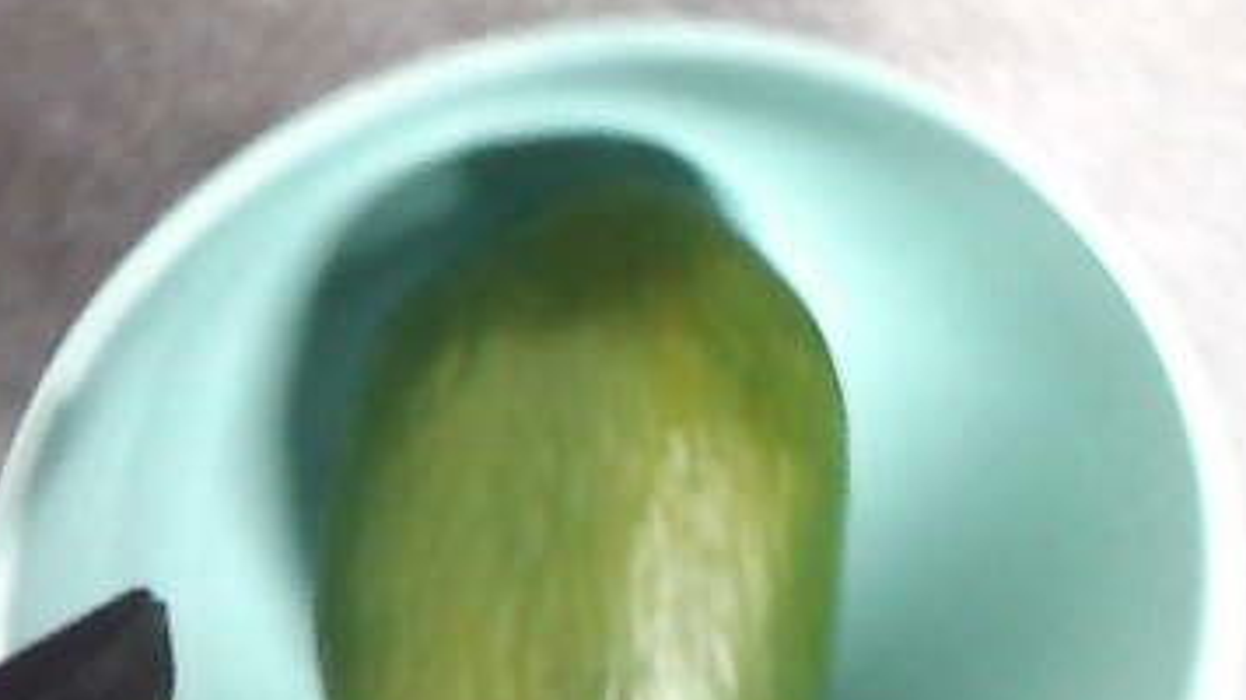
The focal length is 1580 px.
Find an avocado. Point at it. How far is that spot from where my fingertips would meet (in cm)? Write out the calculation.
Where the fingertips would meet: pixel (777, 623), depth ≈ 12.3 cm
Avocado: pixel (582, 554), depth ≈ 16.0 cm
Forward = object depth - fingertip depth = 16.0 - 12.3 = 3.7 cm
Right of the fingertips ≈ -1.9 cm
Down from the fingertips ≈ 0.2 cm
Total distance = √(forward² + right² + down²) = √(3.7² + (-1.9)² + 0.2²) = 4.2 cm
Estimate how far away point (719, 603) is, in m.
0.160
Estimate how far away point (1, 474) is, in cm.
19.4
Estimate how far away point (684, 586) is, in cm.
15.9
